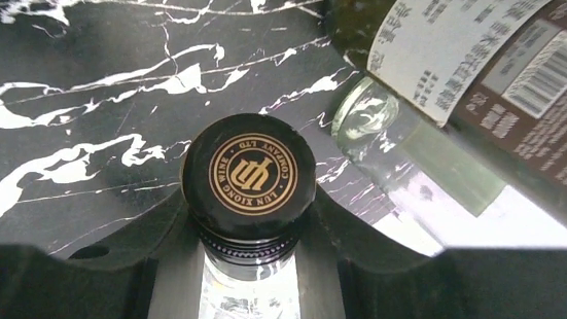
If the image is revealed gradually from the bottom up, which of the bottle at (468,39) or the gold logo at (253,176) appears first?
the gold logo
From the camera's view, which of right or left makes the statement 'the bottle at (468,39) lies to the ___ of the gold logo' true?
right
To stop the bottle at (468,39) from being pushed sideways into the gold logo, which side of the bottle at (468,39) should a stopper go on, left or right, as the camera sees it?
left
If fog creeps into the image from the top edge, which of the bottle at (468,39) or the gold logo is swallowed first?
the bottle
